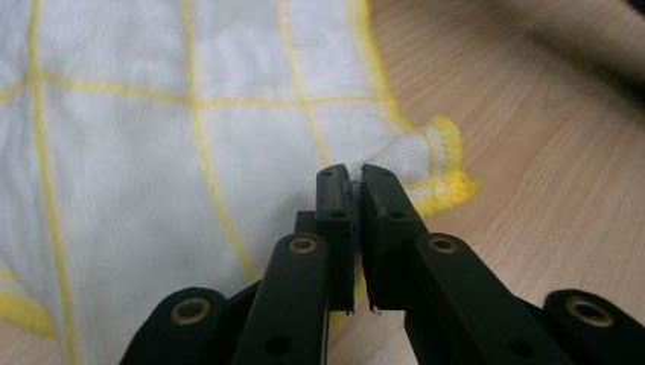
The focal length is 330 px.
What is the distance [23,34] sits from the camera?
15.0 centimetres

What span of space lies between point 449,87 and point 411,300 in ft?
0.457

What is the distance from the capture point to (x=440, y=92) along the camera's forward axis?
0.176 meters

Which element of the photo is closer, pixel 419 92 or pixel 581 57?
pixel 419 92

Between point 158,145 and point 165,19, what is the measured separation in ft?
0.306

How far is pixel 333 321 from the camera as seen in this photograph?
0.363 feet

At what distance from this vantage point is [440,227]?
0.431 ft

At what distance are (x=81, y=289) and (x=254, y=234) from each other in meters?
0.048

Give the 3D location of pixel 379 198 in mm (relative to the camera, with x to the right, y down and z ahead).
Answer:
(15, 4, 85)

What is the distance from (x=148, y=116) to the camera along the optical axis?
0.446 ft

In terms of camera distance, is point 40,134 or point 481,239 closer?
point 40,134

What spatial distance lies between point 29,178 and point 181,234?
1.97 inches

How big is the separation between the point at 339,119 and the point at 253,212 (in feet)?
0.221

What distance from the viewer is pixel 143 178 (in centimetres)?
10.7

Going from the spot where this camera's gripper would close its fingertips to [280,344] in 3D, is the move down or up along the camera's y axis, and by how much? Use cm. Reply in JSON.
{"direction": "down", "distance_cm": 1.7}

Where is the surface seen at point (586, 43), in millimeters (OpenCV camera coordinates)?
(179, -95, 223)

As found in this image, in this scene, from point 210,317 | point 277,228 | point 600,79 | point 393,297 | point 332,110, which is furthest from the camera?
point 600,79

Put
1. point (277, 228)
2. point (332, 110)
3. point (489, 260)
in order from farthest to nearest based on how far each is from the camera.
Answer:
point (332, 110) → point (489, 260) → point (277, 228)

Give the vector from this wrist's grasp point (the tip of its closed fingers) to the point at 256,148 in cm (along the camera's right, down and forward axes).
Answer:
(-3.5, -2.1, 1.5)

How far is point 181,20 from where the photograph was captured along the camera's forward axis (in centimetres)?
17.4

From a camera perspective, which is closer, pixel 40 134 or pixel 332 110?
pixel 40 134

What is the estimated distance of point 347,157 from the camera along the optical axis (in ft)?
0.452

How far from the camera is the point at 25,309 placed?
87 mm

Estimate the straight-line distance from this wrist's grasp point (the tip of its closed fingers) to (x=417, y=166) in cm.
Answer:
3.5

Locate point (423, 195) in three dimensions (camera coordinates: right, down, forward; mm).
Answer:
(40, 5, 130)

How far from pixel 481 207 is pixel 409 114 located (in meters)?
0.055

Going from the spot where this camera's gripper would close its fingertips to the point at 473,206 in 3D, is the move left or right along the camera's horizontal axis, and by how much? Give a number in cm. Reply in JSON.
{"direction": "right", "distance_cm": 5.6}
